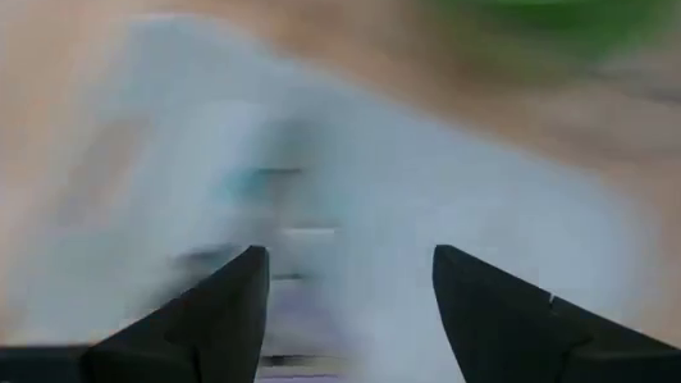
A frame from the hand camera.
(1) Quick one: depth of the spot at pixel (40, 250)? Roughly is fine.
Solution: 0.26 m
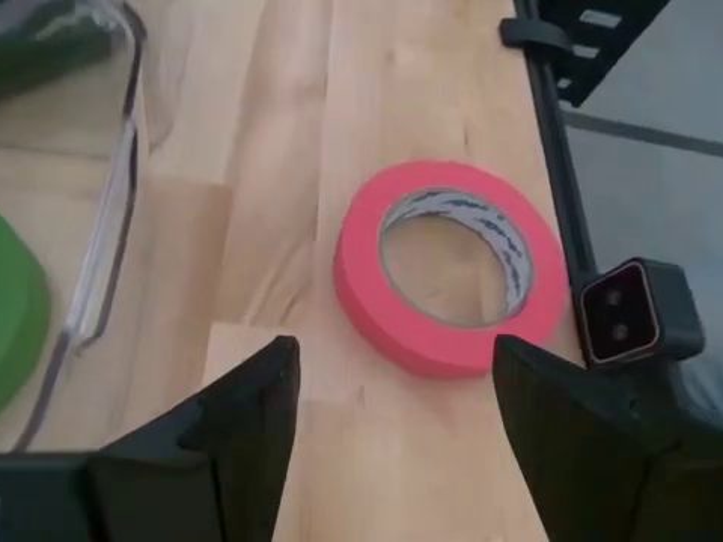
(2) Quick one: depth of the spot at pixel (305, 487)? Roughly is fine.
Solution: 0.21 m
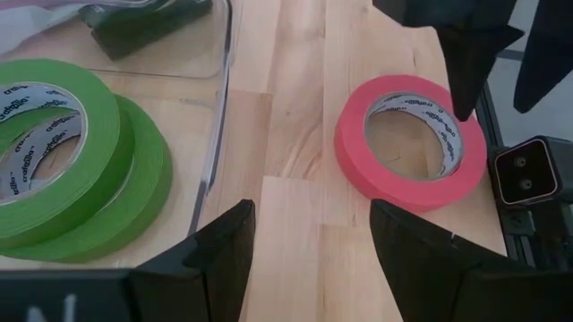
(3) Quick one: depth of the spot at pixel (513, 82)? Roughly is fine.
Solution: 0.30 m
